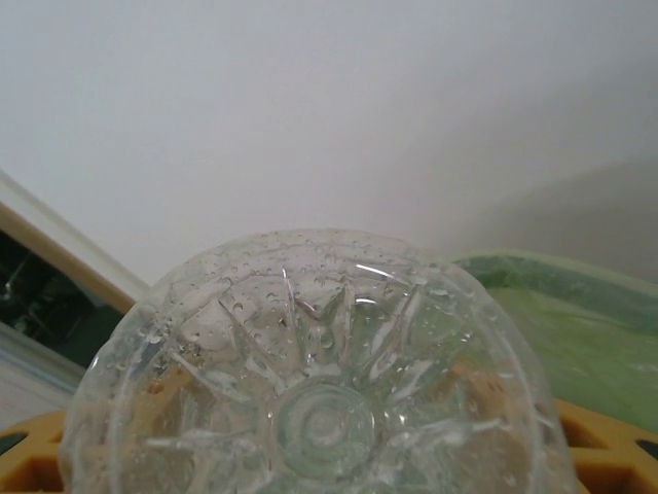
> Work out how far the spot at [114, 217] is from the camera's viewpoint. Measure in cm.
approximately 57.6 cm
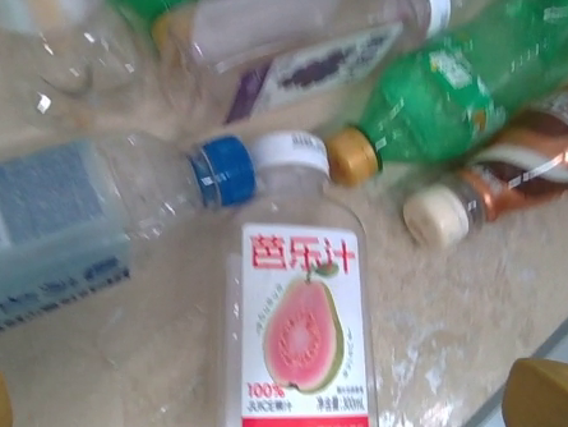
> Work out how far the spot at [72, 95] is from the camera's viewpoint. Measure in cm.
approximately 20.4 cm
